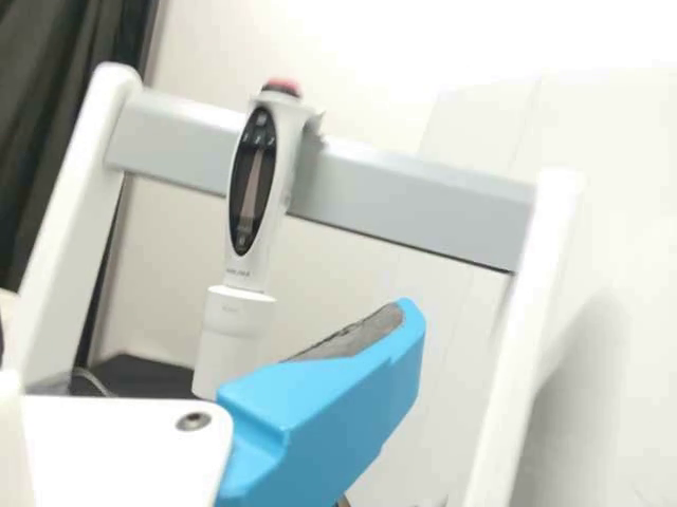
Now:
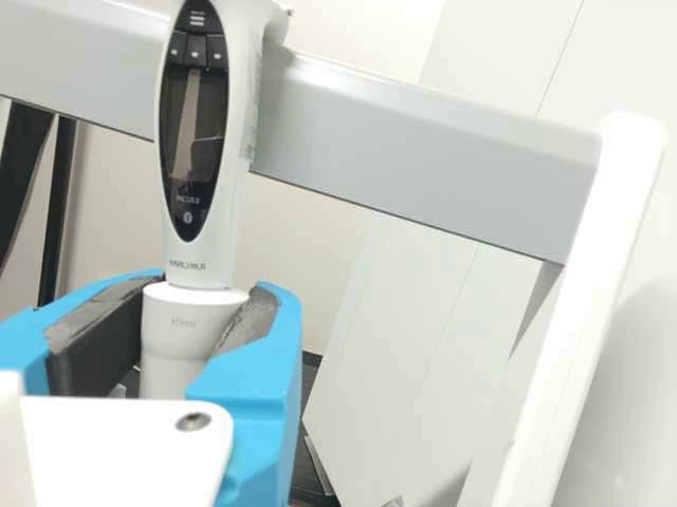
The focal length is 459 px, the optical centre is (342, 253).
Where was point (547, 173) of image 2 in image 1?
[499, 210]
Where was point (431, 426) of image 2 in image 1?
[439, 441]
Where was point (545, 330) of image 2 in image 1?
[506, 320]
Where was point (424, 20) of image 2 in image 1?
[426, 108]
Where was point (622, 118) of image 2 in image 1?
[549, 172]
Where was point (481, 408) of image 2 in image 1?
[479, 416]
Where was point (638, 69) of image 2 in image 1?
[575, 140]
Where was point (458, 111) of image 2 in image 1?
[435, 170]
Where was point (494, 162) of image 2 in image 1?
[462, 203]
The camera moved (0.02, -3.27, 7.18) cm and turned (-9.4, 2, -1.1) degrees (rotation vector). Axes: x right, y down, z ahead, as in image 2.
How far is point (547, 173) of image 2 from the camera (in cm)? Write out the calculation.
Match in image 1: (499, 210)
Lens distortion: small
With the camera's turn undone = (499, 210) rotated by (9.4, -2, 1.1) degrees = (487, 136)
Shift in x = 487 − 547 = -60 px
Pixels from centre = 487 − 342 = 145 px
Depth = (focal length × move right − pixels from centre × move ahead) / shift = (459 × 0.02 − 145 × 7.18) / (-60) = (9.18 − 1041.1) / (-60) = -1031.92 / (-60) = 17.2 cm
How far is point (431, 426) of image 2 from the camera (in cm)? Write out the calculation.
Match in image 1: (439, 441)
Lens distortion: small
With the camera's turn undone = (439, 441) rotated by (9.4, -2, 1.1) degrees = (415, 359)
Shift in y = 359 − 426 = -67 px
Pixels from centre = 359 − 253 = 106 px
Depth = (focal length × move down − pixels from centre × move ahead) / shift = (459 × (-3.27) − 106 × 7.18) / (-67) = (-1500.93 − 761.08) / (-67) = -2262.01 / (-67) = 33.8 cm
